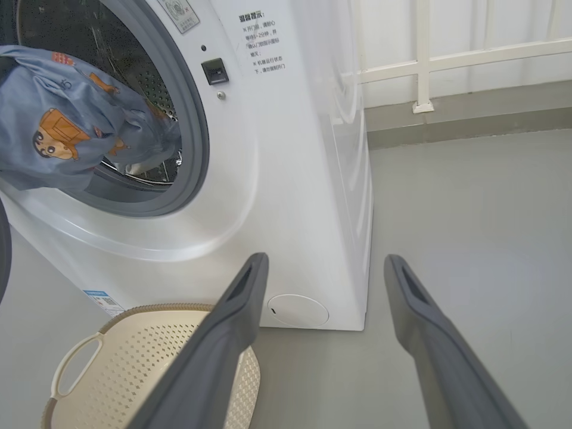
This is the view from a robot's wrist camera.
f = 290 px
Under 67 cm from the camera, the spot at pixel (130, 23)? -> yes
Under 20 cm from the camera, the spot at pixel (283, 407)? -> no
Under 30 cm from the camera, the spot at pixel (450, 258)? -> no
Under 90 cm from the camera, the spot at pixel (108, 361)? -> yes
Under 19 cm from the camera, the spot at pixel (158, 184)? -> no
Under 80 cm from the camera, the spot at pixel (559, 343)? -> yes
